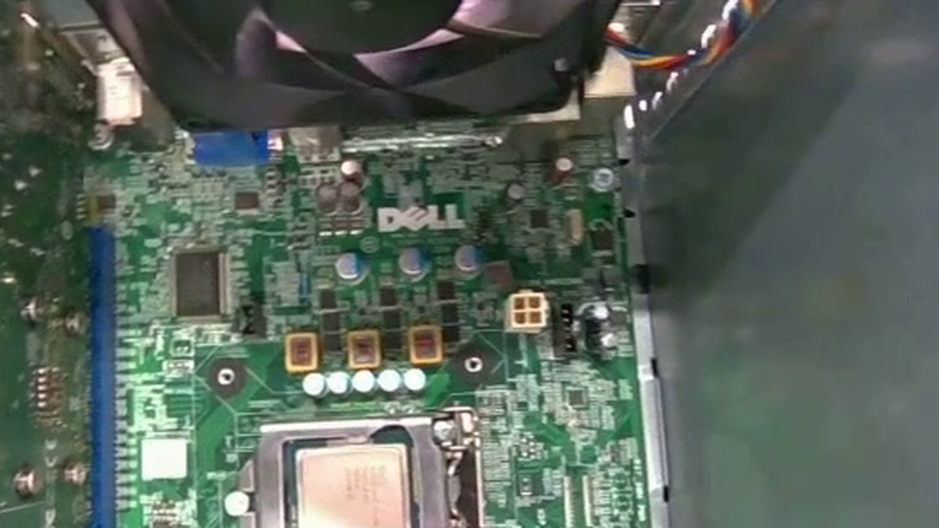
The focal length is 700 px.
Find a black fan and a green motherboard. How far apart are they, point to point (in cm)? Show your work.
Black fan: pixel (339, 7), depth: about 12.4 cm
Green motherboard: pixel (374, 406), depth: about 21.1 cm
Difference in the image plane: about 7.9 cm
Depth difference = 21.1 - 12.4 = 8.7 cm
Straight-line distance = sqrt(difference in the image plane^2 + depth difference^2) = sqrt(7.9^2 + 8.7^2) = 11.8 cm
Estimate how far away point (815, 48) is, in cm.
13.1
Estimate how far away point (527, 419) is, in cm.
21.1
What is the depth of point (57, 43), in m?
0.189
